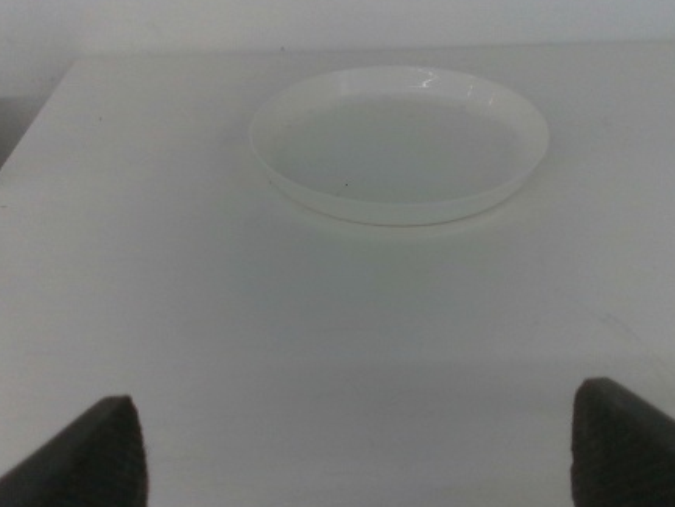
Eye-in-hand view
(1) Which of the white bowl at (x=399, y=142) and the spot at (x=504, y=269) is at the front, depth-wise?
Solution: spot at (x=504, y=269)
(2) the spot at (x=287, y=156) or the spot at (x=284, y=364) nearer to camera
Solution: spot at (x=284, y=364)
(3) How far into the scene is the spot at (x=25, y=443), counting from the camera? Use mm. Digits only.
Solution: 275
